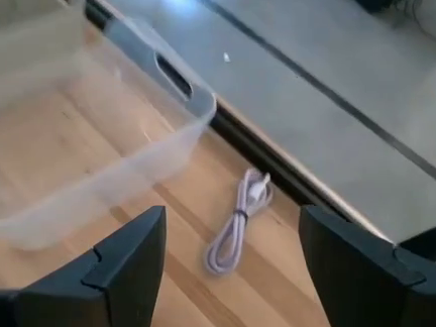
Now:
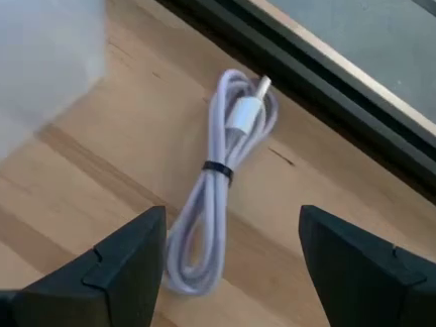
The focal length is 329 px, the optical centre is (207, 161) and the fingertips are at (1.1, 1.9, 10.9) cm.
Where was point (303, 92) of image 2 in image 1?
[286, 185]
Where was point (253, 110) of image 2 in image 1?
[261, 188]
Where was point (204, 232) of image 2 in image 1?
[230, 246]
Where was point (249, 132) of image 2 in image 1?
[258, 199]
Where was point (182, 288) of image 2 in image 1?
[217, 269]
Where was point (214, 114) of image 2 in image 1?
[241, 187]
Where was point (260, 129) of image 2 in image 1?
[263, 200]
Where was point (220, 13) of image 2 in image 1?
[247, 141]
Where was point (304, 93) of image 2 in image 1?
[286, 186]
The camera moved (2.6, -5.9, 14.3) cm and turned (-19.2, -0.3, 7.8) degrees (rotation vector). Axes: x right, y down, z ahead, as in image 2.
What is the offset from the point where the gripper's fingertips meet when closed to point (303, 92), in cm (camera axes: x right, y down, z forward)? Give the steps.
Match in image 1: (286, 185)
Lens distortion: small
Without the rotation = (286, 185) rotated by (19.2, 0.3, -7.8) degrees = (286, 61)
Disparity in y = 61 - 92 = -31 px
Pixels from centre = 61 - 161 = -100 px
Depth = (focal length * move down - pixels from centre * move ahead) / disparity = (329 * (-5.9) - (-100) * 14.3) / (-31) = (-1941.1 - (-1430)) / (-31) = -511.1 / (-31) = 16.5 cm
Right of the camera = (x - centre x) * depth / focal length = (303 - 207) * 16.5 / 329 = 4.8 cm
Down from the camera = (y - centre y) * depth / focal length = (92 - 161) * 16.5 / 329 = -3.5 cm
Offset = (right, down, depth) - fingertips = (4.8, -3.5, 16.5) - (1.1, 1.9, 10.9) = (3.7, -5.4, 5.6) cm
If I closed now, would that point be between the fingertips? no
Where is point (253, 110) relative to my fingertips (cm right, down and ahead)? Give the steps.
Match in image 1: (261, 188)
Lens distortion: small
Without the rotation = (261, 188) rotated by (19.2, 0.3, -7.8) degrees = (260, 68)
Disparity in y = 68 - 110 = -42 px
Pixels from centre = 68 - 161 = -93 px
Depth = (focal length * move down - pixels from centre * move ahead) / disparity = (329 * (-5.9) - (-93) * 14.3) / (-42) = (-1941.1 - (-1329.9)) / (-42) = -611.2 / (-42) = 14.6 cm
Right of the camera = (x - centre x) * depth / focal length = (253 - 207) * 14.6 / 329 = 2.0 cm
Down from the camera = (y - centre y) * depth / focal length = (110 - 161) * 14.6 / 329 = -2.3 cm
Offset = (right, down, depth) - fingertips = (2.0, -2.3, 14.6) - (1.1, 1.9, 10.9) = (0.9, -4.2, 3.7) cm
If I closed now, would that point be between the fingertips? no
